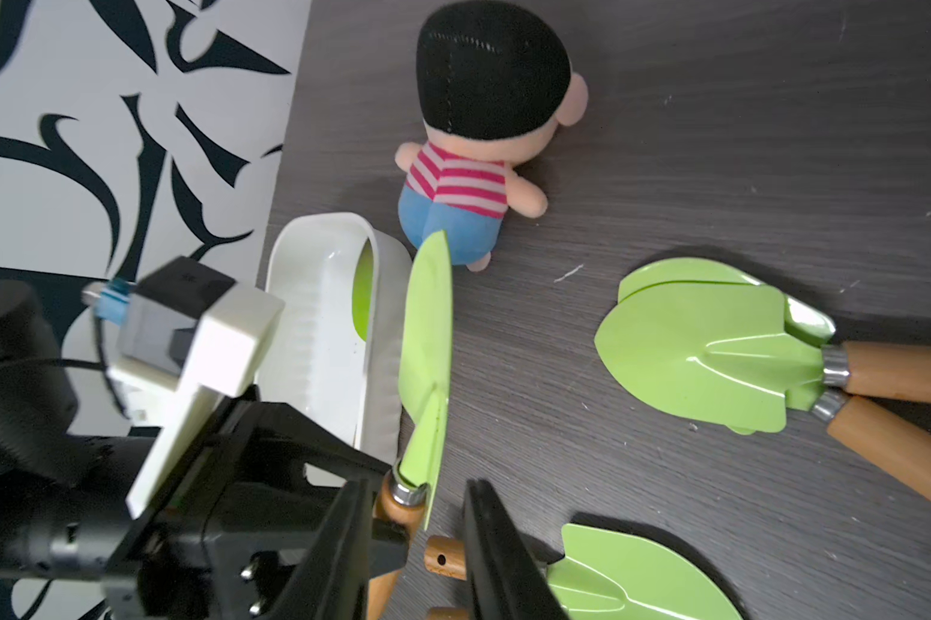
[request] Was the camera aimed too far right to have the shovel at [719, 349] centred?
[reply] No.
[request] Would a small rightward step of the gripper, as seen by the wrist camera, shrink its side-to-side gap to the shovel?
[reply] Yes.
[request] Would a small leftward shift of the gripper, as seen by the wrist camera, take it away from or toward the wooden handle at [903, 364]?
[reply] Away from.
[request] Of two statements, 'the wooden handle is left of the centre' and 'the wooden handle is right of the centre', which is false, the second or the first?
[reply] The first.
